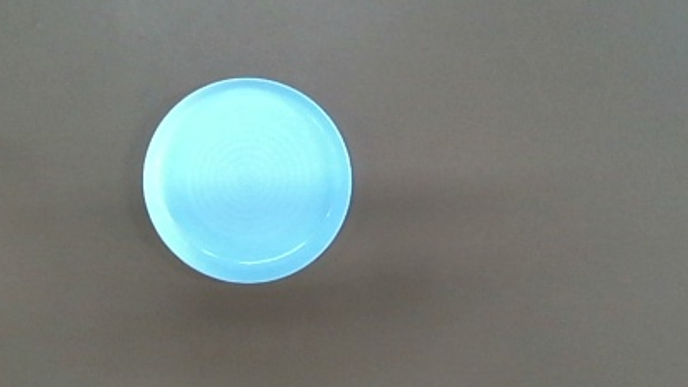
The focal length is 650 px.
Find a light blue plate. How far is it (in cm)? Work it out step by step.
Location: (249, 162)
Edge pixels: (144, 180), (350, 180)
Apparent size = 350 − 144 = 206 px
Actual size ≈ 18.4 cm
Depth = focal length × actual size ÷ apparent size = 650 × 18.4 ÷ 206 = 58.1 cm
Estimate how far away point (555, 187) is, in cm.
60.0
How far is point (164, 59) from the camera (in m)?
0.57
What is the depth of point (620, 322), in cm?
62.7
